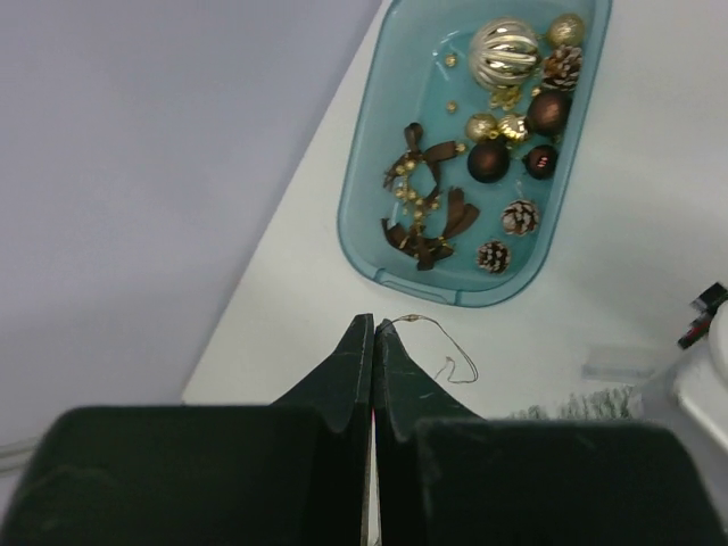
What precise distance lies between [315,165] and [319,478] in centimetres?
66.7

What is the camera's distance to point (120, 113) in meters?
0.487

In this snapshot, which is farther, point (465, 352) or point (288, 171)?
point (288, 171)

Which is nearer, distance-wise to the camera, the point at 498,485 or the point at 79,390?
the point at 498,485

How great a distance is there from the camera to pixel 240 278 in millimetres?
756

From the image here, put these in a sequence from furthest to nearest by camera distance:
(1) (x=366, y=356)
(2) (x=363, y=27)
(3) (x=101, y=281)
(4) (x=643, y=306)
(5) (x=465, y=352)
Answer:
(2) (x=363, y=27) → (3) (x=101, y=281) → (5) (x=465, y=352) → (4) (x=643, y=306) → (1) (x=366, y=356)

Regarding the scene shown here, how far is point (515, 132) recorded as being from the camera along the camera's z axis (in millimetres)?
485

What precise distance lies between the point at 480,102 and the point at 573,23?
123mm

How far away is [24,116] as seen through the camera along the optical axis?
0.430 metres

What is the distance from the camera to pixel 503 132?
490mm

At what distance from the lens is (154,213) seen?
1.914ft

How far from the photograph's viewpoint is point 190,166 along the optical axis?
22.94 inches

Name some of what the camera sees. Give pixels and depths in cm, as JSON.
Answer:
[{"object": "white table", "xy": [637, 228], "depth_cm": 44.1}]

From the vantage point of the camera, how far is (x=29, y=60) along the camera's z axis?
410mm

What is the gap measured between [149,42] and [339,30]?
264 millimetres

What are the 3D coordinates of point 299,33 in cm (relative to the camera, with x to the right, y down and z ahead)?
(-9.3, -31.7, 58.3)

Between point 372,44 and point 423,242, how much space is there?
314 mm

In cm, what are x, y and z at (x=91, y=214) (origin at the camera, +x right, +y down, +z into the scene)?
(-33.3, -7.1, 52.8)
